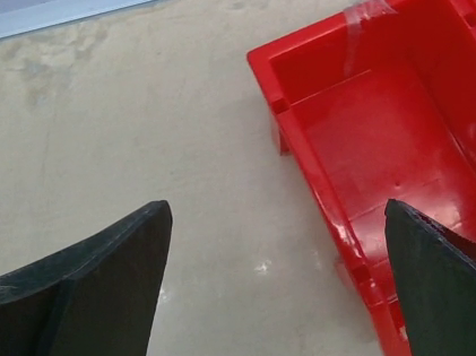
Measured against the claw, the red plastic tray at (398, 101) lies right.
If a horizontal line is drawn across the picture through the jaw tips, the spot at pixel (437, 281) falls below it.
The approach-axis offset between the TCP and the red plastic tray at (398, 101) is 14.4 cm.
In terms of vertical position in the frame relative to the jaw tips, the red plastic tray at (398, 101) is further up.
